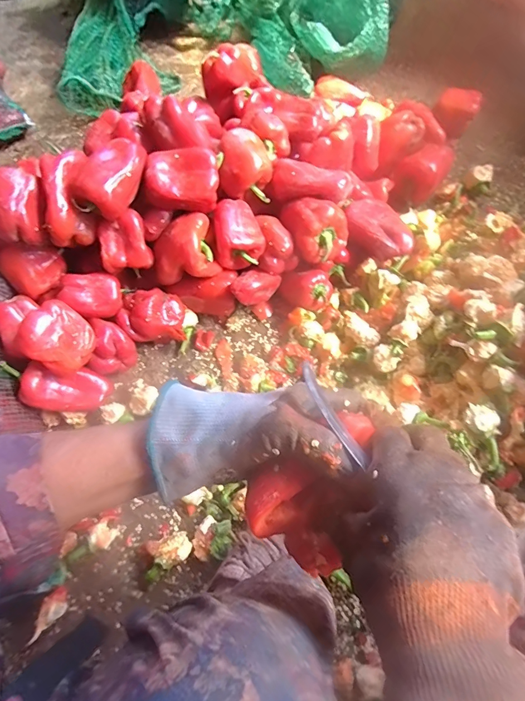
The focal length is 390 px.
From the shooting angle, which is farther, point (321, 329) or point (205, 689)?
point (321, 329)

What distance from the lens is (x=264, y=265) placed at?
0.581 meters

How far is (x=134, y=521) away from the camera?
0.511 metres

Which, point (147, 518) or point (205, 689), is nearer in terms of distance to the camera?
point (205, 689)

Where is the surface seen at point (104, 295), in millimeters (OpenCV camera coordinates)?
(-218, -76, 535)

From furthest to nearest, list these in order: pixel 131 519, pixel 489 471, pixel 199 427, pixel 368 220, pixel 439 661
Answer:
pixel 368 220
pixel 131 519
pixel 489 471
pixel 199 427
pixel 439 661

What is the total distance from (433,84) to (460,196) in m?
0.252

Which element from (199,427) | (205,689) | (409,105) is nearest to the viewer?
(205,689)

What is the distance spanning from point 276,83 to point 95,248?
0.404m

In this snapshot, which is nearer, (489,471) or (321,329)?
(489,471)

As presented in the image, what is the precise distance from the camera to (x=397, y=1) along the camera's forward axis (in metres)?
0.731

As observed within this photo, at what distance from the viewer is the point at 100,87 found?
639 mm

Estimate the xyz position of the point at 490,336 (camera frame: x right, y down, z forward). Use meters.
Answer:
(0.267, -0.017, 0.456)

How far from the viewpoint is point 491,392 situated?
1.555ft

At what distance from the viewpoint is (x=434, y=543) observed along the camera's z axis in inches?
7.23

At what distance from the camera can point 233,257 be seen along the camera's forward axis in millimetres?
572

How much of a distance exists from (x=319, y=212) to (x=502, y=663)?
0.493 metres

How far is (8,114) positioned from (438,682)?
77.6 centimetres

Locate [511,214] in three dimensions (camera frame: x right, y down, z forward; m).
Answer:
(0.403, -0.220, 0.628)

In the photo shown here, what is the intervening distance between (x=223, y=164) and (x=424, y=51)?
20.52 inches

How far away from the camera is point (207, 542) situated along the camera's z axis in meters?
0.491

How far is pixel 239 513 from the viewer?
1.671 ft
